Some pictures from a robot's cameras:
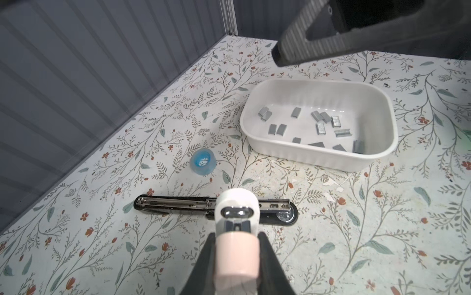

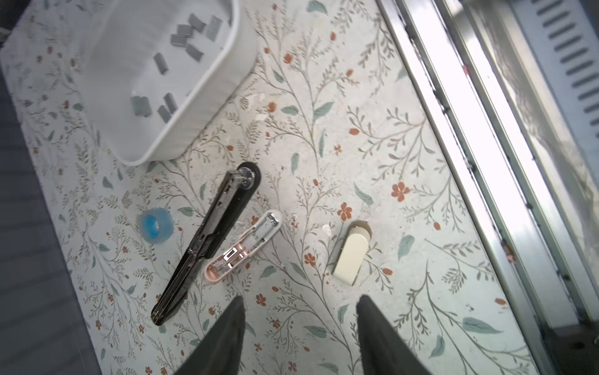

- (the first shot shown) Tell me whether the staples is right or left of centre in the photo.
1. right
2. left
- 1. right
